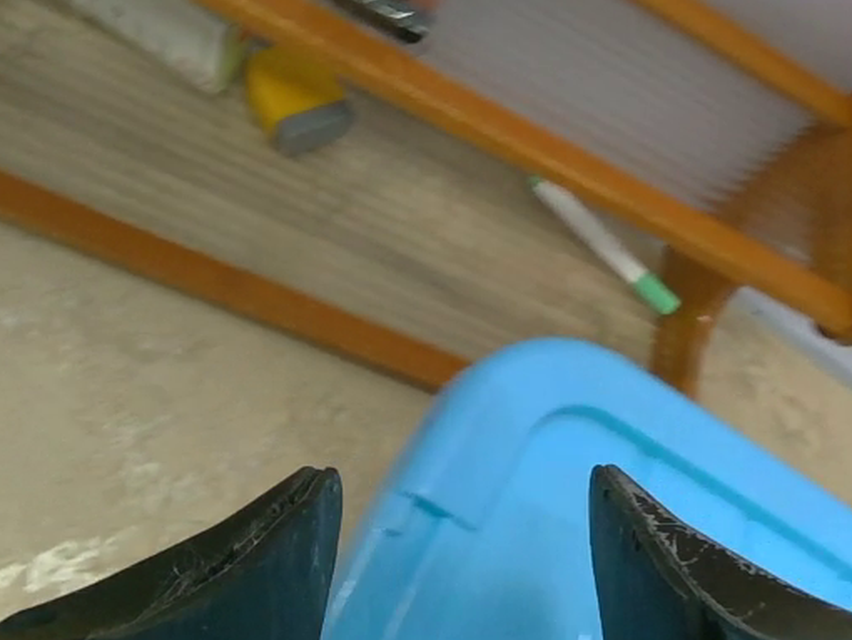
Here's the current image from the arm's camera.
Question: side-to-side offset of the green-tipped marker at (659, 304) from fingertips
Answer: Right: 4.3 in

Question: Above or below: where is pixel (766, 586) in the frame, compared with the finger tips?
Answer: Below

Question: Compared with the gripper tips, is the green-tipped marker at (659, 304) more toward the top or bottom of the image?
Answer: Top

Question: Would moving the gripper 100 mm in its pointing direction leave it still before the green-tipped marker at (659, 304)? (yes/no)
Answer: Yes

